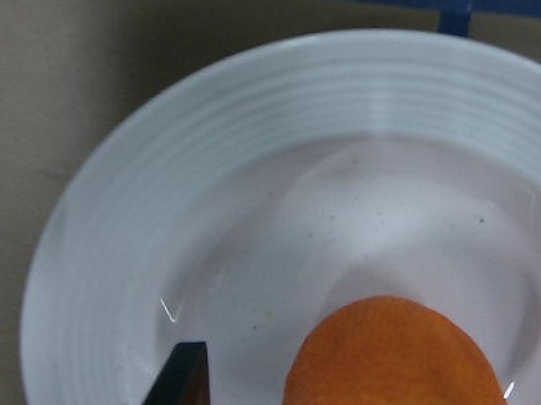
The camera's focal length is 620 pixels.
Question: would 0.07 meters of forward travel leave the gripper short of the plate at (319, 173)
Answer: No.

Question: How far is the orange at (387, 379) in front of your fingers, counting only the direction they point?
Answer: Approximately 0.6 centimeters.

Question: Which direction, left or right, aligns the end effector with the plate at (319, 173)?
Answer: Left.

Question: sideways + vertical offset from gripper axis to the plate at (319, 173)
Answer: Left 2.0 centimeters, then up 4.2 centimeters.

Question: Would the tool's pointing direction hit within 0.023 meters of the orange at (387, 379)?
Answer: Yes.

